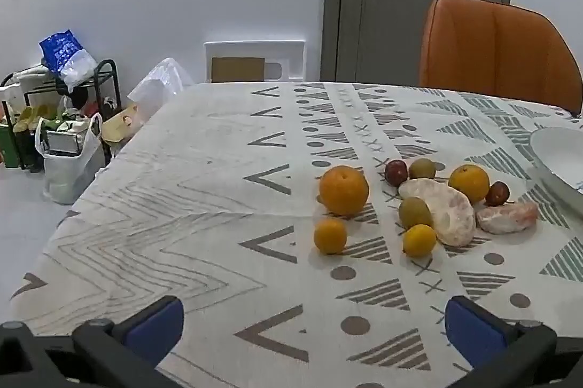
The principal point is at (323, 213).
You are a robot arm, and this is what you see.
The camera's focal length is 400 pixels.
Suppose the camera sits at the origin with axes x right, y up, z backward. Where, in inches, is the small orange citrus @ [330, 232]?
(0.4, -0.8, -11.5)
